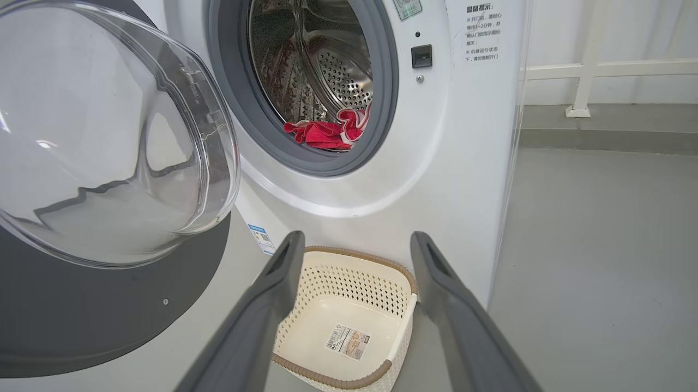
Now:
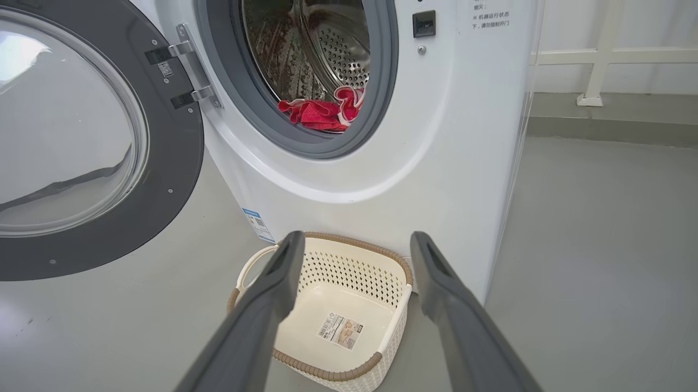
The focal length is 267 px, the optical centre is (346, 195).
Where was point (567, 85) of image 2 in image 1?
[556, 98]
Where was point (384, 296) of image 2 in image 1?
[389, 306]
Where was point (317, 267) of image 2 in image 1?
[323, 279]
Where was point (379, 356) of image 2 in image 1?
[389, 364]
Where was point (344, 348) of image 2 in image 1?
[352, 359]
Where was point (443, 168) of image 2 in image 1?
[443, 183]
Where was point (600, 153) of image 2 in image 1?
[590, 161]
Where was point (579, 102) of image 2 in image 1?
[568, 114]
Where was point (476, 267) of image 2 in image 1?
[479, 277]
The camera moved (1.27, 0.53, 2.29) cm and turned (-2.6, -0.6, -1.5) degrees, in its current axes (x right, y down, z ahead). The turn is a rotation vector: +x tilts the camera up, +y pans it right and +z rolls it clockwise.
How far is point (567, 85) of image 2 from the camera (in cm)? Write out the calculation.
Same point in image 1: (556, 98)
Lens distortion: too large to triangulate
Estimated depth ~ 82.5 cm
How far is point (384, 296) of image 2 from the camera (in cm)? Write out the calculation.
Same point in image 1: (389, 306)
Lens distortion: small
Corrected for the turn = (389, 306) rotated by (2.6, 0.6, 1.5) degrees = (388, 293)
Shift in x = 388 - 384 = 4 px, too small to triangulate
Estimated depth ~ 51.5 cm
